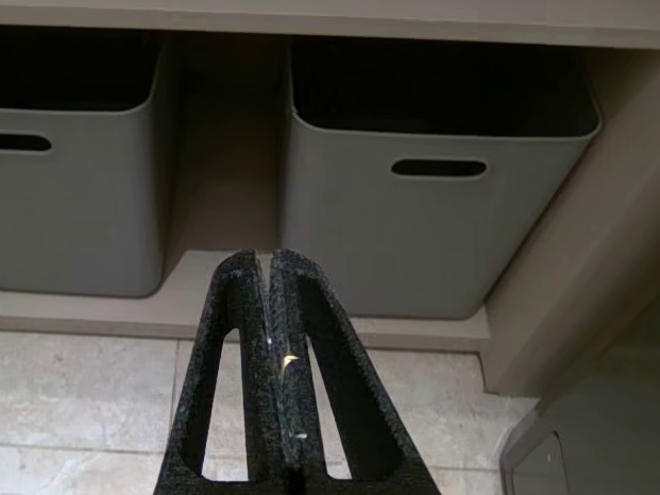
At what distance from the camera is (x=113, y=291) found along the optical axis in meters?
0.75

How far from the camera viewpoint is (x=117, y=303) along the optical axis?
0.76 m

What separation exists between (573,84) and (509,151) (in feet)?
0.32

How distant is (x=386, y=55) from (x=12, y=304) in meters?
0.50

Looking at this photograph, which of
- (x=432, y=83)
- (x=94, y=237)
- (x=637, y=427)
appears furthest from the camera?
(x=432, y=83)

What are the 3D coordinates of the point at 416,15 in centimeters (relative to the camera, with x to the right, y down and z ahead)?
(5.3, -15.1, 47.4)

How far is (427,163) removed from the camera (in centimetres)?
60.4

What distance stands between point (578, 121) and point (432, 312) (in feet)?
0.87

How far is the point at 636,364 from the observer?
1.759 feet

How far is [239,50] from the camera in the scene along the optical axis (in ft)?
3.11

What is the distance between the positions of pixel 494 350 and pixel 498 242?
162mm

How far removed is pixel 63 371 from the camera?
73.4 cm

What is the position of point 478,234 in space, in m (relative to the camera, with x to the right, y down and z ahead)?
(0.134, -0.012, 0.674)

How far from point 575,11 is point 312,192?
234 millimetres

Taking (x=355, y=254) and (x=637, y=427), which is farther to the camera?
(x=355, y=254)

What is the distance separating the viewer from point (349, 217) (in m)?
0.64

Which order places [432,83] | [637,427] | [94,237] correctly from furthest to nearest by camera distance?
1. [432,83]
2. [94,237]
3. [637,427]

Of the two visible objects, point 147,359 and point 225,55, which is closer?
point 147,359

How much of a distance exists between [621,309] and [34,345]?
60.5 cm

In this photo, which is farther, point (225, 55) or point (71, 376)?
point (225, 55)

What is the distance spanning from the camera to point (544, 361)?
75.4 cm

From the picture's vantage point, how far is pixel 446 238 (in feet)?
2.21

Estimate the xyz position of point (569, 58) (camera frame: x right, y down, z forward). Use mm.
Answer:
(199, -161, 642)
